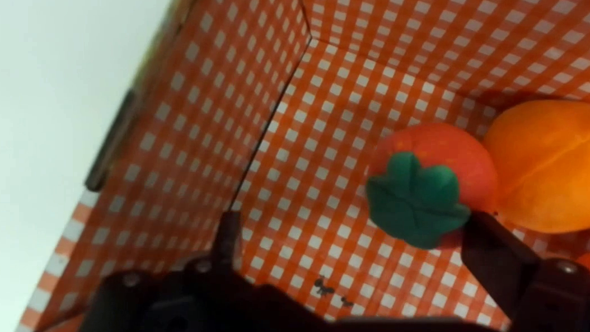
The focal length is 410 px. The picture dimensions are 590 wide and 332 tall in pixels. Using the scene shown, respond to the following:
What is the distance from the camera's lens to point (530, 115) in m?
0.180

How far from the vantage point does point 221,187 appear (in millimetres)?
190

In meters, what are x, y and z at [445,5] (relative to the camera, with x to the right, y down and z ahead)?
(0.059, -0.063, 0.166)

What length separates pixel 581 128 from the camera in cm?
17.0

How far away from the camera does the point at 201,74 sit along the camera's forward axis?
0.453 ft

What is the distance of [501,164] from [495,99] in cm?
4.4

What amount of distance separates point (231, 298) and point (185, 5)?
0.268 feet

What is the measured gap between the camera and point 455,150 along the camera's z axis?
15.8 centimetres

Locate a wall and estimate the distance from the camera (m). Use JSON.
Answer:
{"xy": [202, 139], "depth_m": 0.156}

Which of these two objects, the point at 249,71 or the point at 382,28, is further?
the point at 382,28

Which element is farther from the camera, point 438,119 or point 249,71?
point 438,119

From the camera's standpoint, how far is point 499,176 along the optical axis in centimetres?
17.6

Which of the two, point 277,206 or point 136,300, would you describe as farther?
point 277,206

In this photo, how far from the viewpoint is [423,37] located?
0.187 metres

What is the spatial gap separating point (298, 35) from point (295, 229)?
95mm

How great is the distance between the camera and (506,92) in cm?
19.8

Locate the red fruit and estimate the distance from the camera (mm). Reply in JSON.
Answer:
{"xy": [429, 183], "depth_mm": 153}

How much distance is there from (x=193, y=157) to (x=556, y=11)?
139 mm

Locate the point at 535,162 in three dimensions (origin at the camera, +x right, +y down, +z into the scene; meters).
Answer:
(0.096, -0.001, 0.170)
